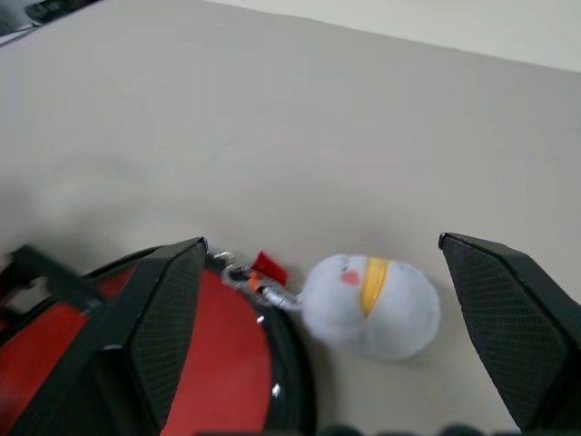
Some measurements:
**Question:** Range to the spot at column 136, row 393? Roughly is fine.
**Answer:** 6 cm

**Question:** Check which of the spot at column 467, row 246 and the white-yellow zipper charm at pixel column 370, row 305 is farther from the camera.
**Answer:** The white-yellow zipper charm at pixel column 370, row 305

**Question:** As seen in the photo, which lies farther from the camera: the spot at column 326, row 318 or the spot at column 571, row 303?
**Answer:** The spot at column 326, row 318

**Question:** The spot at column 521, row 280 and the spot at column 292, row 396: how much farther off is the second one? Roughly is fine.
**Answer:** 9 cm

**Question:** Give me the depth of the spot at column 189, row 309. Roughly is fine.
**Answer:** 9 cm

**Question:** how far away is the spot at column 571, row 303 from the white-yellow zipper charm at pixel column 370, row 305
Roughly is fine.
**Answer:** 9 cm

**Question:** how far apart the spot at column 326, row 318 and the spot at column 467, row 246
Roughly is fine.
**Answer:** 8 cm

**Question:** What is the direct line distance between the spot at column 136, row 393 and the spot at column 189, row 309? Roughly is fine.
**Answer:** 3 cm

